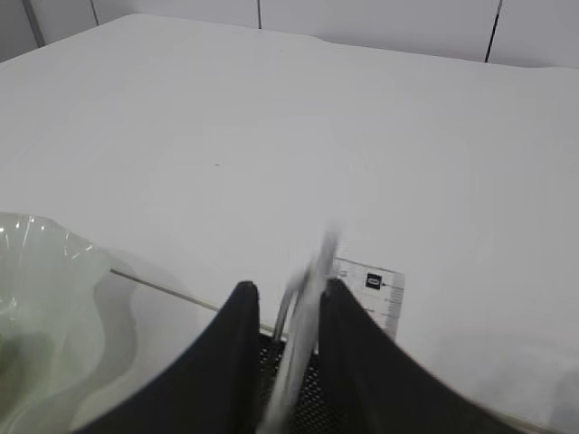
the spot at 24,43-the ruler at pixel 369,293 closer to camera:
ruler at pixel 369,293
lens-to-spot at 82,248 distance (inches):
12
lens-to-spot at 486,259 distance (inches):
14
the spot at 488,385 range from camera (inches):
10
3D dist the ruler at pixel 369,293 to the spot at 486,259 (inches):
9
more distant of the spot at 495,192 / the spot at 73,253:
spot at 495,192
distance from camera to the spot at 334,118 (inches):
21
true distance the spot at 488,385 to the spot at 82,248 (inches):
11
